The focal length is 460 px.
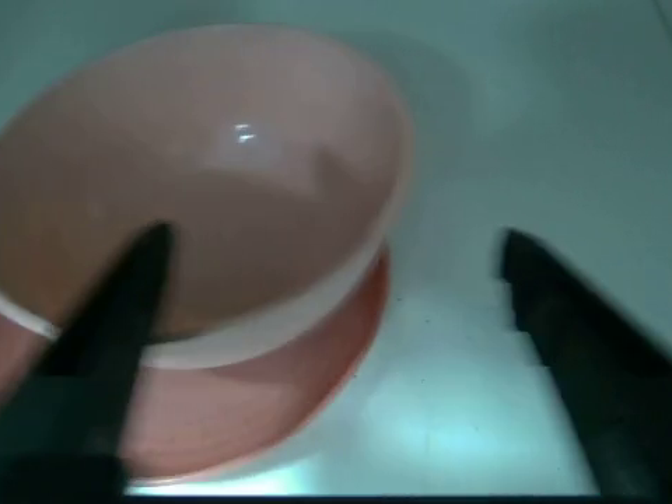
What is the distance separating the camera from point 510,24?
24.3 centimetres

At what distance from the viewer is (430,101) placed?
234 mm

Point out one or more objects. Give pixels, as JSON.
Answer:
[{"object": "red plate", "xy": [282, 406]}, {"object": "pink bowl", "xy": [198, 198]}]

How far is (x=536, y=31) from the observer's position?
0.239 m

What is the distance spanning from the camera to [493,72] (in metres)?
0.233

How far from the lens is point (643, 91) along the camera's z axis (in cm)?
23.3

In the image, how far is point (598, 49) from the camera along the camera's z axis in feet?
0.753
